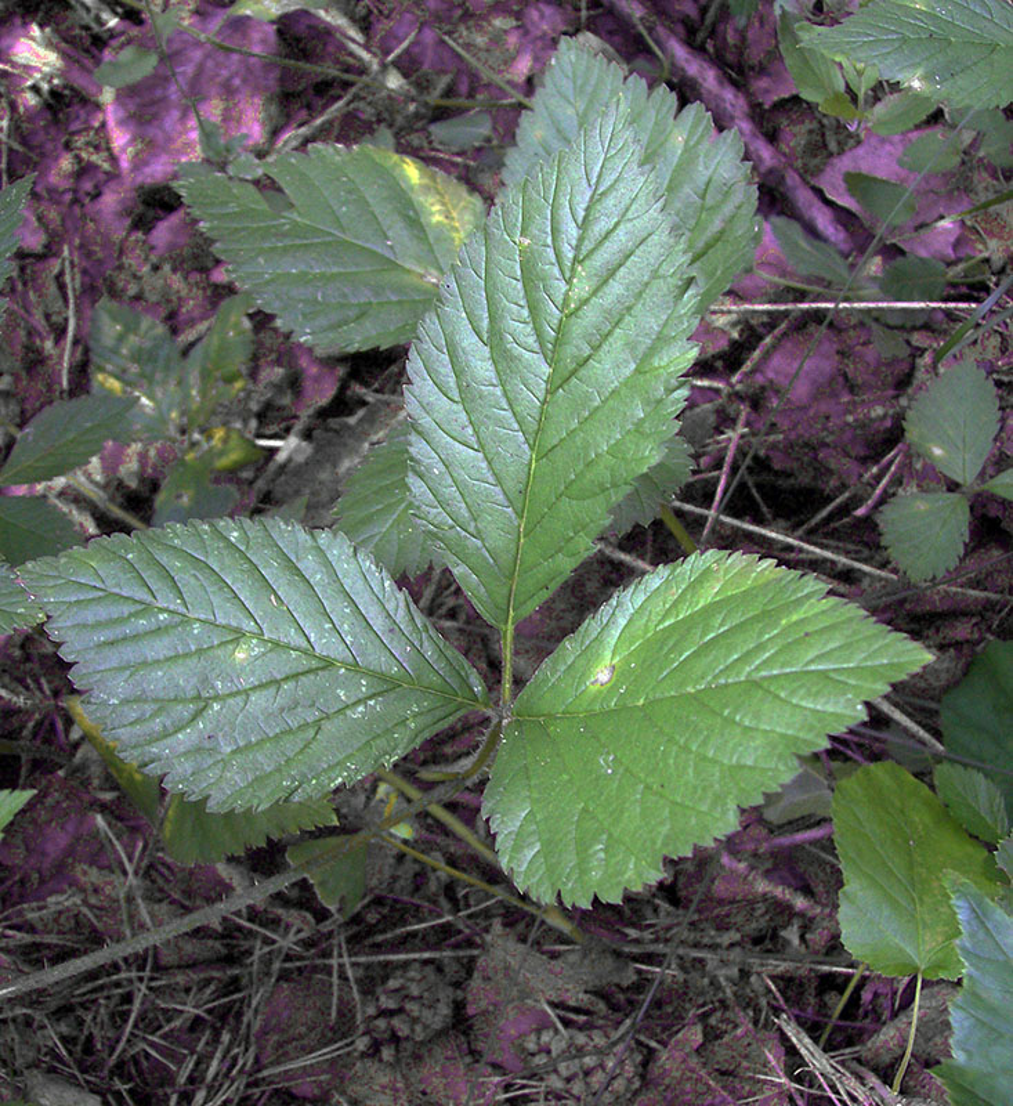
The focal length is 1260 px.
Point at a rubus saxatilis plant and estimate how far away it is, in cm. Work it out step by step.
Position in the image: (510, 532)
Edge pixels: (172, 788), (738, 249)
Size in pixels = √((738 - 172)² + (788 - 249)²) = 782 px
Physical size ≈ 15.5 cm
Distance from the camera = focal length × physical size / size in pixels = 1260 × 15.5 / 782 = 25.0 cm
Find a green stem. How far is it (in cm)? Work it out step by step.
Position in the image: (910, 1037)
Edge pixels: (897, 1094), (921, 973)
Size in pixels = √((921 - 897)² + (1094 - 973)²) = 123 px
Physical size ≈ 2.9 cm
Distance from the camera = focal length × physical size / size in pixels = 1260 × 2.9 / 123 = 29.7 cm
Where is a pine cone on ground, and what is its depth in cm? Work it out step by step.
Position in the image: (405, 1011)
Edge pixels: (360, 1051), (442, 976)
Size in pixels = √((442 - 360)² + (1051 - 976)²) = 111 px
Physical size ≈ 3.1 cm
Distance from the camera = focal length × physical size / size in pixels = 1260 × 3.1 / 111 = 35.2 cm
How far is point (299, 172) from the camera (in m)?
0.342
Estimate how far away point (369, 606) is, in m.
0.260
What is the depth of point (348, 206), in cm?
34.3
